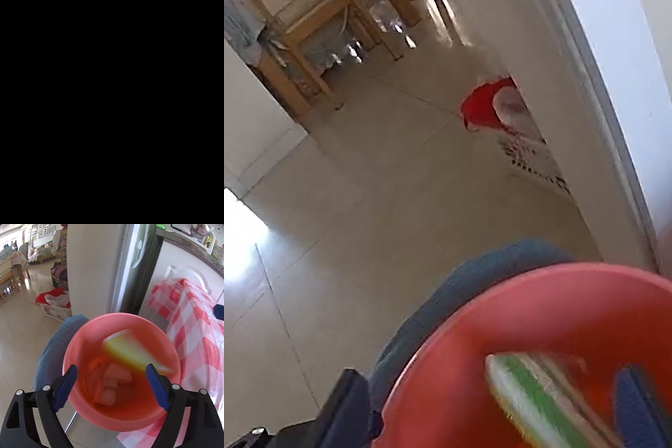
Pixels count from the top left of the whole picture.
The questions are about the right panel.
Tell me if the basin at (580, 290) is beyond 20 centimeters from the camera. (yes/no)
Yes
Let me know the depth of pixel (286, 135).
I'd estimate 214.8 centimeters.
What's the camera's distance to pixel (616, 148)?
Looks like 31.9 centimeters.
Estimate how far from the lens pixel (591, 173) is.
The camera is 44.2 centimeters from pixel (591, 173).
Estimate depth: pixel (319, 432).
Roughly 8.8 centimeters.
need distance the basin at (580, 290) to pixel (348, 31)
Approximately 230.5 centimeters.
